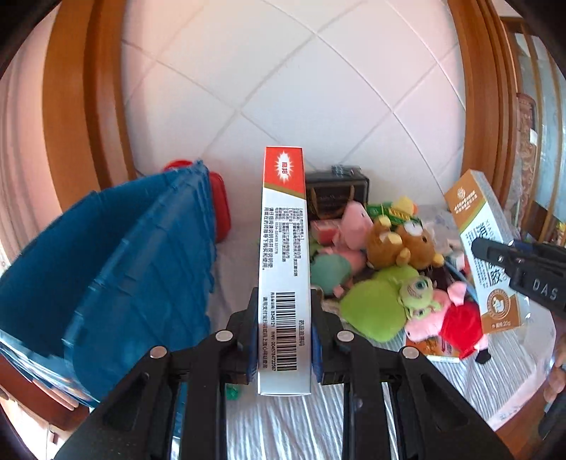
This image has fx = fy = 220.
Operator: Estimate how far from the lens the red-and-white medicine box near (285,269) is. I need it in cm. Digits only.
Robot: 10
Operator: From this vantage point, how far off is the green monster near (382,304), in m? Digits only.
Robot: 0.34
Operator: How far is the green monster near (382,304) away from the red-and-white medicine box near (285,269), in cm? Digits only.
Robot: 31
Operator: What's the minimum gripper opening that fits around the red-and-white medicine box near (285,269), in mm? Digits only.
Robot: 24
